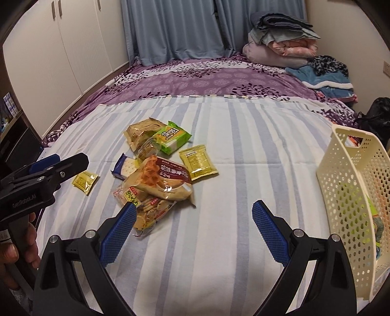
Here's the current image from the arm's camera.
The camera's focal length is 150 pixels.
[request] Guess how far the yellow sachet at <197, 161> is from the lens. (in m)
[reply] 0.273 m
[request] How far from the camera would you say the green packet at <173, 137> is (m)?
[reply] 0.307 m
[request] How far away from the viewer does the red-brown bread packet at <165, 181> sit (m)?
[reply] 0.213 m
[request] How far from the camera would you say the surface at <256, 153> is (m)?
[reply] 0.282 m
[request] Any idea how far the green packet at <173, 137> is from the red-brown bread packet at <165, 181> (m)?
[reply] 0.122 m
